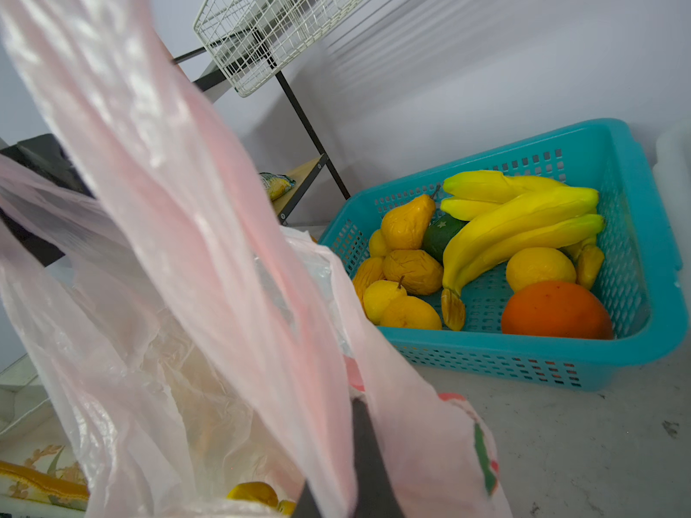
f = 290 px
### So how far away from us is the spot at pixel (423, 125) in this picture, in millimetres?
442 mm

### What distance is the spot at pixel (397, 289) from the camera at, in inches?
13.8 in

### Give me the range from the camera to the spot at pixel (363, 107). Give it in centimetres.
48.0 cm

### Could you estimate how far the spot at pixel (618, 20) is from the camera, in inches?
10.3 in

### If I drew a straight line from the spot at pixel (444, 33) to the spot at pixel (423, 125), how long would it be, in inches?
4.6 in

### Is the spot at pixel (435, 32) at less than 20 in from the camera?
yes

